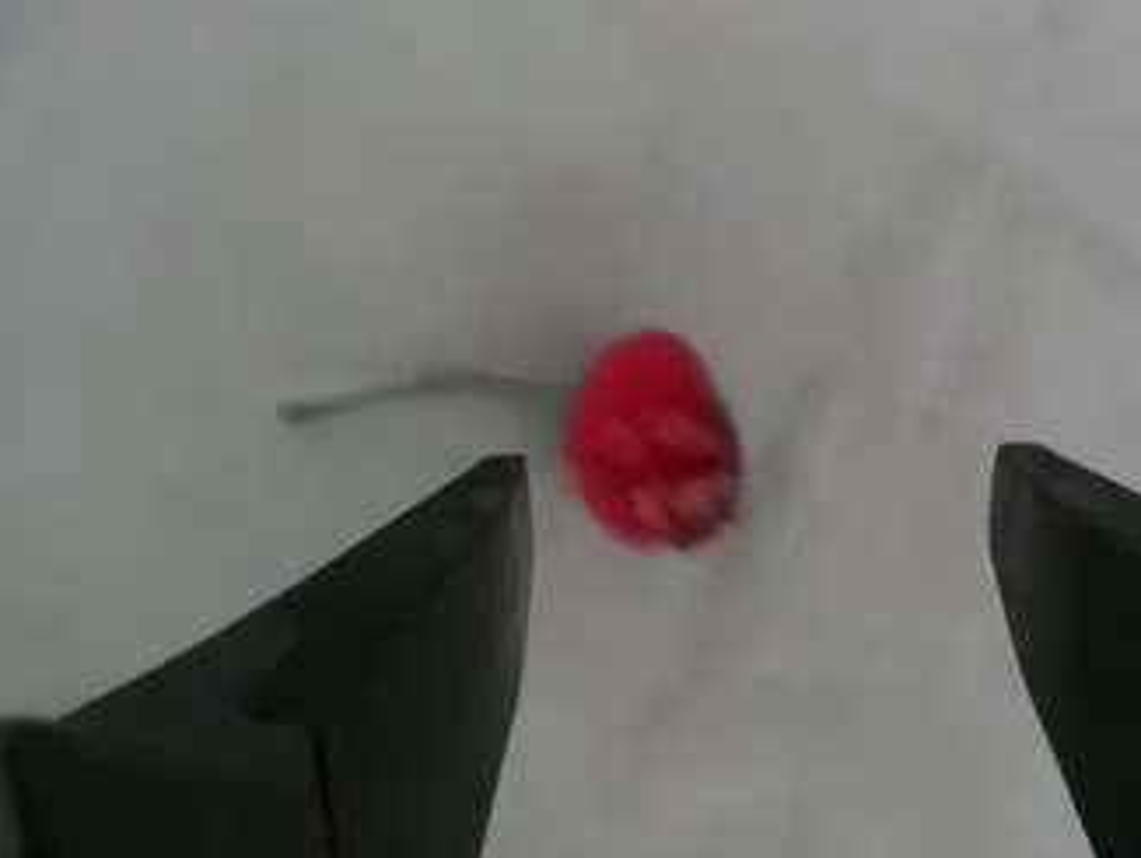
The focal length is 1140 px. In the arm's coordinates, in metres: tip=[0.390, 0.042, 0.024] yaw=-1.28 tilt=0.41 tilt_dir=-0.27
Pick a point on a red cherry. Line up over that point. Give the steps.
Red cherry: at (652, 446)
Where the gripper would land: (709, 473)
Gap right in the picture ≈ -0.006 m
Gap up in the picture ≈ 0.003 m
Picture right, in the arm's axes = (cos(yaw), sin(yaw)) = (cos(-1.28), sin(-1.28)) = (0.287, -0.958)
Picture up, in the arm's axes = (-sin(yaw), cos(yaw)) = (0.958, 0.287)
Move = gap right × picture right + gap up × picture up = -0.006 × (0.287, -0.958) + 0.003 × (0.958, 0.287) = (0.001, 0.007) m
Goal = tip + move = (0.390, 0.042) + (0.001, 0.007) = (0.391, 0.049) m
Length of the move = √(0.001² + 0.007²) = 0.007 m
Lined up already (within 0.02 m)? 0.007 < 0.02, so yes
